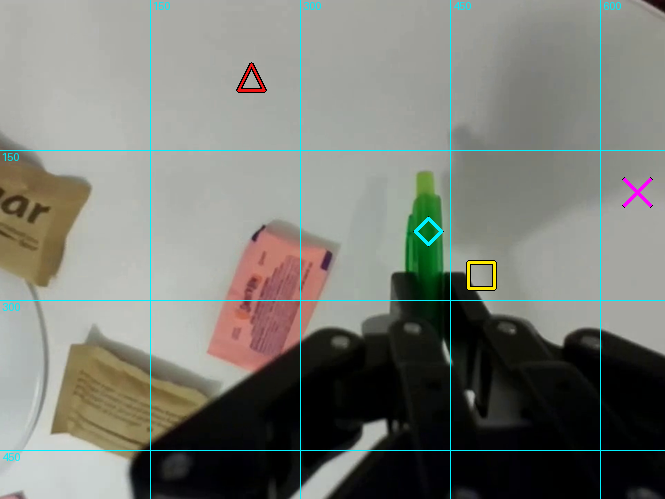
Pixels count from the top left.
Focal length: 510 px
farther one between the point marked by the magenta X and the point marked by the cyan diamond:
The point marked by the magenta X.
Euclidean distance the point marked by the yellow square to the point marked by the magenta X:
6.6cm.
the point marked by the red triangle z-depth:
18.6cm.
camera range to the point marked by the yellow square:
20.4cm.
